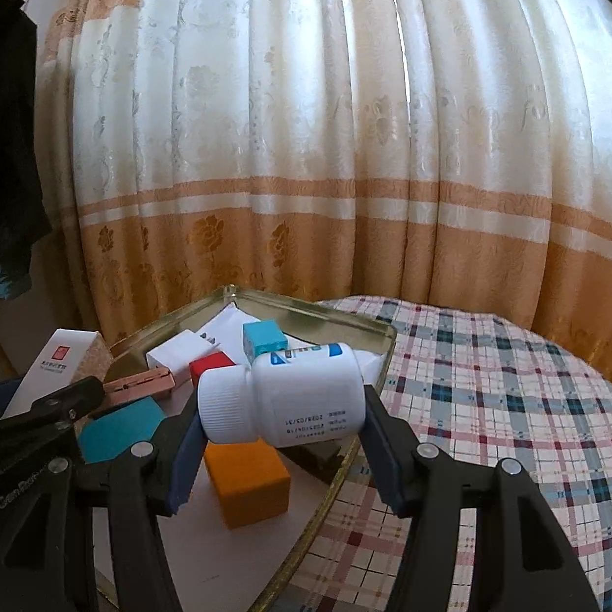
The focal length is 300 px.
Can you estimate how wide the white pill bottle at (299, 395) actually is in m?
0.032 meters.

